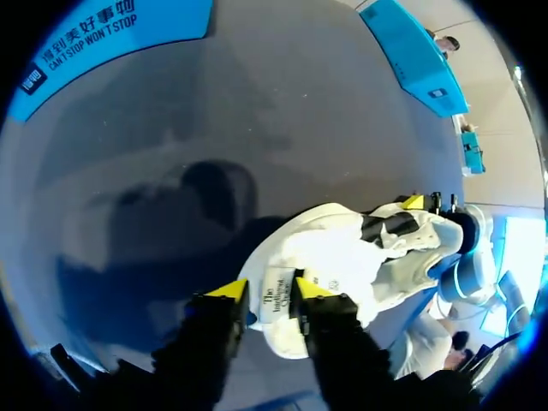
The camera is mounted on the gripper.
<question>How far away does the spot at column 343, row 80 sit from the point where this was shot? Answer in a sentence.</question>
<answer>The spot at column 343, row 80 sits 20.1 centimetres from the camera.</answer>
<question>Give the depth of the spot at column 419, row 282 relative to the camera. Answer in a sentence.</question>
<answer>The z-distance from the camera to the spot at column 419, row 282 is 13.3 centimetres.</answer>
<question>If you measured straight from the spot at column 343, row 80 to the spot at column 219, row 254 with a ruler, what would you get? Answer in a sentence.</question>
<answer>In the real scene, the spot at column 343, row 80 and the spot at column 219, row 254 are separated by 28.1 centimetres, point to point.</answer>
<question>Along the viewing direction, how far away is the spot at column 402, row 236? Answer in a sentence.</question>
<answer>The spot at column 402, row 236 sits 13.8 centimetres from the camera.</answer>
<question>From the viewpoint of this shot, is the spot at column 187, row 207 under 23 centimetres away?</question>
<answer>yes</answer>
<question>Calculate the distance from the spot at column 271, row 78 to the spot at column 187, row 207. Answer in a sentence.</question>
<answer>The distance from the spot at column 271, row 78 to the spot at column 187, row 207 is 16.5 centimetres.</answer>
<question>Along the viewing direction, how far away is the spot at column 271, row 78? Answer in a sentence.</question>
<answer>From where the picture was taken, the spot at column 271, row 78 is about 16.5 centimetres away.</answer>
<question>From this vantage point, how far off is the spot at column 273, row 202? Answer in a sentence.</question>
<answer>In camera coordinates, the spot at column 273, row 202 has a depth of 17.4 centimetres.</answer>
